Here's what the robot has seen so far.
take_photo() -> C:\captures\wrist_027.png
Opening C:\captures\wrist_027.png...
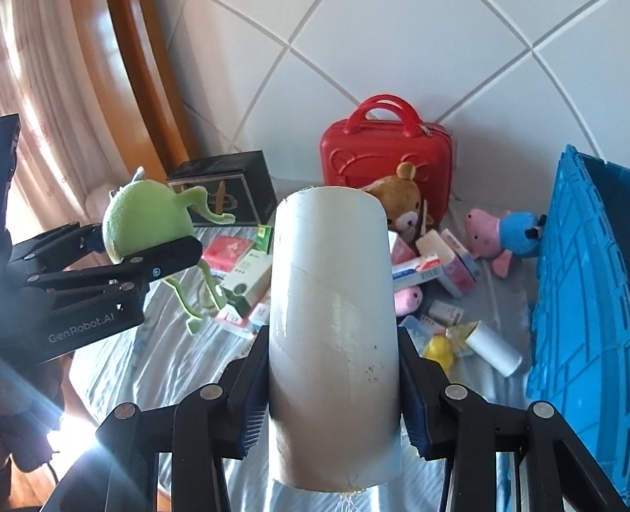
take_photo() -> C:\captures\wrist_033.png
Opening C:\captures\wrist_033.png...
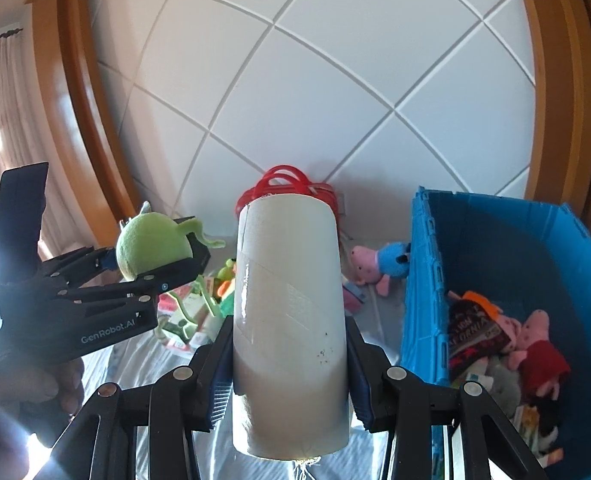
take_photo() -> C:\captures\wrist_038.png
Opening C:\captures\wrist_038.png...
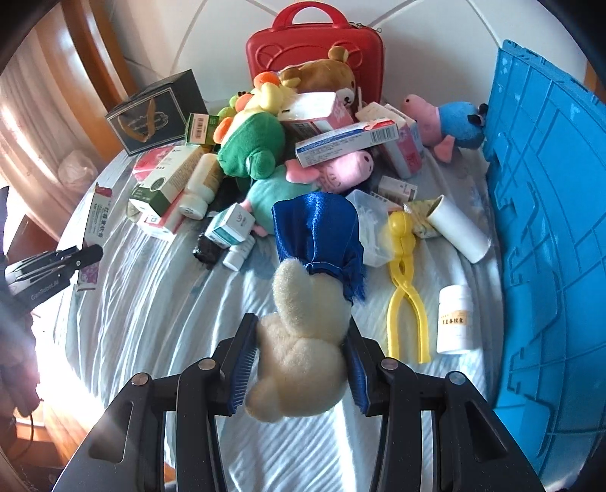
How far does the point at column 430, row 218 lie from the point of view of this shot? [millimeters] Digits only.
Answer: 277
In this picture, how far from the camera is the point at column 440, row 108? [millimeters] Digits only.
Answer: 322
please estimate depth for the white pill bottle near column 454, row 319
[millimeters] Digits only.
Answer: 213
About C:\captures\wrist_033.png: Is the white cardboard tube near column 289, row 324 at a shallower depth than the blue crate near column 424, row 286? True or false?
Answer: true
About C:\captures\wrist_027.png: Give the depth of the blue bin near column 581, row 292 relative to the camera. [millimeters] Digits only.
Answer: 223
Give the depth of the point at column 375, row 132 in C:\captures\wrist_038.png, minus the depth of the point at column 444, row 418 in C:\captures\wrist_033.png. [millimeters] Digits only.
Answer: 184
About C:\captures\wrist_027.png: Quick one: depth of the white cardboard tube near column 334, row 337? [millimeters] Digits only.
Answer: 91
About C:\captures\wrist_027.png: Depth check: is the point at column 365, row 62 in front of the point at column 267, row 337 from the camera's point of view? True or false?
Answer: false
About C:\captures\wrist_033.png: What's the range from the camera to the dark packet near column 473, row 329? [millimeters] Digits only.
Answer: 430
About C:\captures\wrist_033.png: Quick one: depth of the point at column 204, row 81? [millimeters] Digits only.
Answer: 706
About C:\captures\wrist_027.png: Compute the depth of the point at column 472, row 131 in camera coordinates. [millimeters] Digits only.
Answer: 606
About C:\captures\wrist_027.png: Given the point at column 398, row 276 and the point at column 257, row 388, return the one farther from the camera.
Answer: point at column 398, row 276
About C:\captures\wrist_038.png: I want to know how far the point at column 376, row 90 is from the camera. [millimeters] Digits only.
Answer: 382
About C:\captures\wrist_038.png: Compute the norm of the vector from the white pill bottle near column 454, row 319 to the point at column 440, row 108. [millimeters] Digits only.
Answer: 385
